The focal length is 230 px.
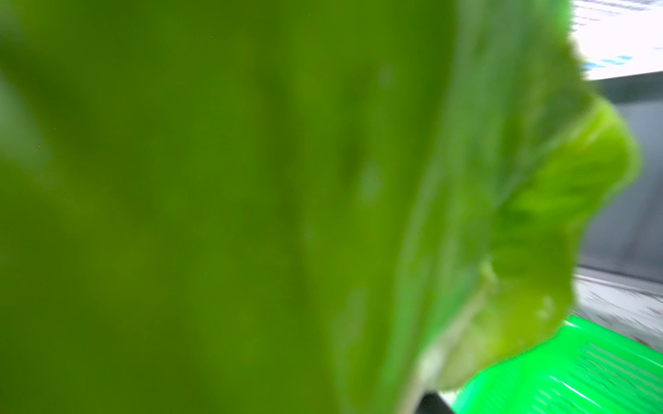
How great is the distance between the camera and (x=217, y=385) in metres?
0.049

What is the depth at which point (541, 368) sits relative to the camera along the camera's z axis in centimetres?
31.6

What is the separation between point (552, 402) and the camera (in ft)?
0.978

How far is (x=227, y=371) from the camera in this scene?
4.9 cm

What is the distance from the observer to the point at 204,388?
0.156 feet

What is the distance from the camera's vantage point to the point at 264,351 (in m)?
0.053

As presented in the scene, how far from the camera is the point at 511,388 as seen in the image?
30.8 cm

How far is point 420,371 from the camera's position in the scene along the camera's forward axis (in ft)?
0.227

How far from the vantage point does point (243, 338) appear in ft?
0.170
